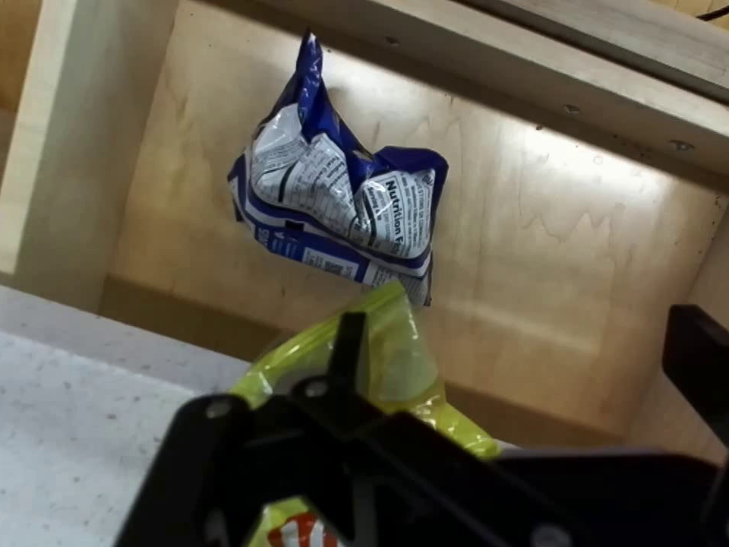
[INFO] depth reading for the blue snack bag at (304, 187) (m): 0.25
